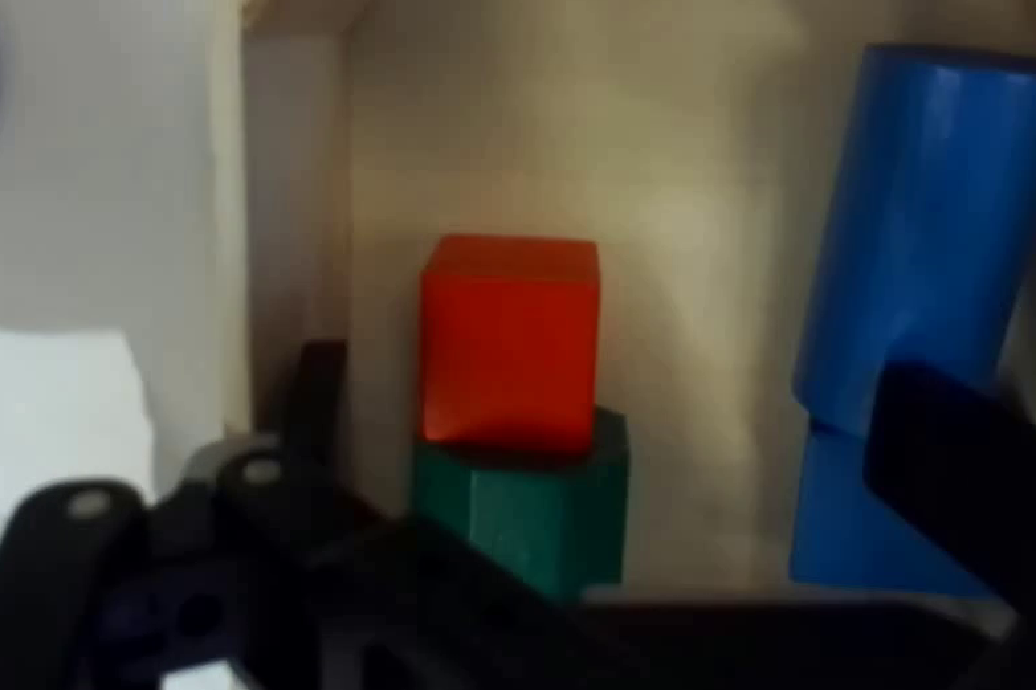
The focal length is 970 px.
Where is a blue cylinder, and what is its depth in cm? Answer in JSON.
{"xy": [962, 110], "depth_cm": 14.7}
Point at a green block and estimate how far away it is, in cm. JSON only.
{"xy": [531, 507], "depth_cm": 16.5}
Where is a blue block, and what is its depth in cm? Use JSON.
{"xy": [861, 551], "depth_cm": 16.8}
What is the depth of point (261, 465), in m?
0.116
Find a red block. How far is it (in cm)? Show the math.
Position in the image: (508, 286)
Edges: (421, 340), (595, 348)
Size in the image = sqrt((595 - 421)^2 + (348 - 340)^2) = 174 px
Actual size ≈ 3.0 cm
Depth = focal length * actual size / size in the image = 970 * 3.0 / 174 = 16.7 cm
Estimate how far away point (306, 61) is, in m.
0.161
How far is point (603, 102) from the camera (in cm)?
18.5
